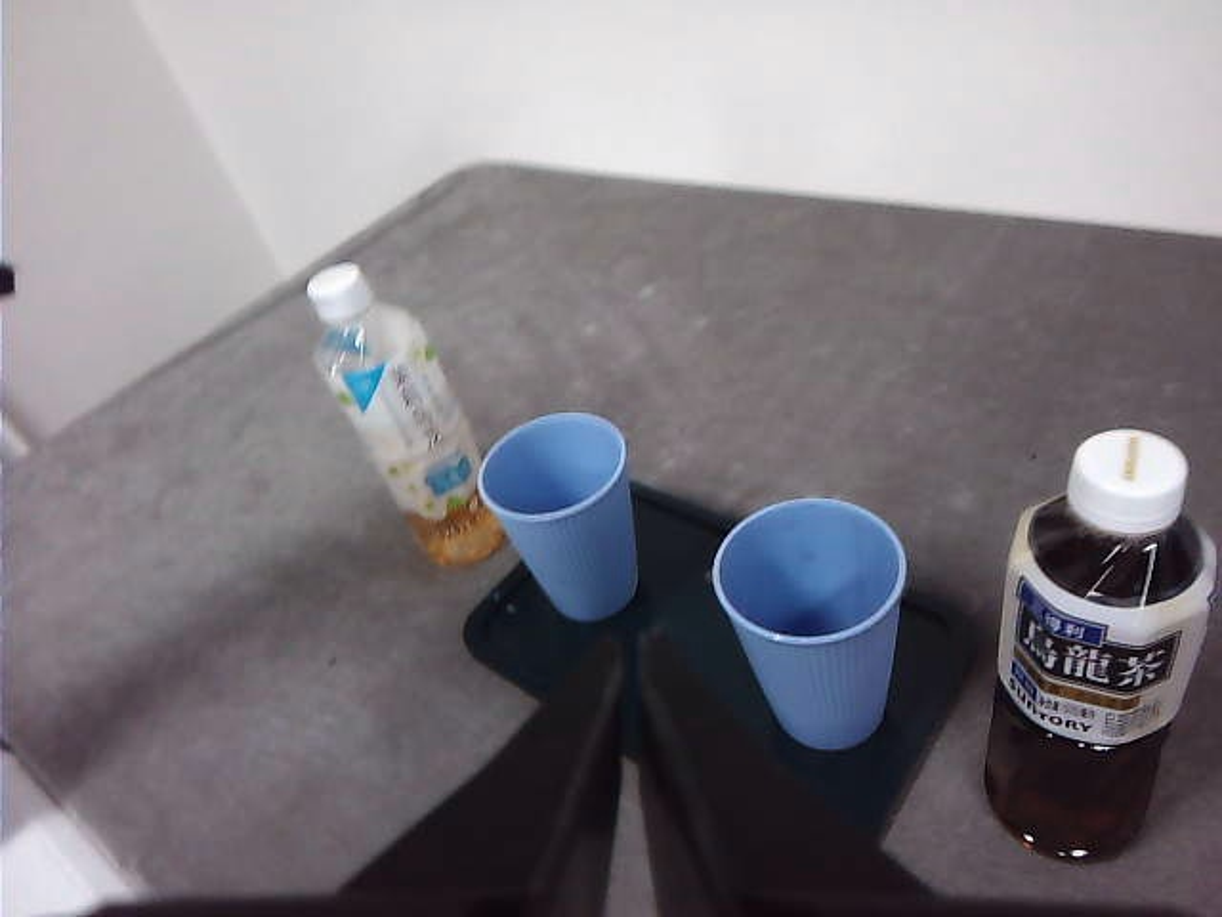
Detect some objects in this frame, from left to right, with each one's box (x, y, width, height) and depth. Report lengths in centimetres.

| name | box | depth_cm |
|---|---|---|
| clear plastic bottle | [307, 264, 197, 301] | 47.2 |
| black tray | [464, 483, 510, 354] | 52.3 |
| blue plastic cup | [479, 413, 159, 208] | 51.3 |
| blue plastic cup | [712, 499, 195, 252] | 43.7 |
| dark tea bottle | [985, 430, 231, 430] | 26.6 |

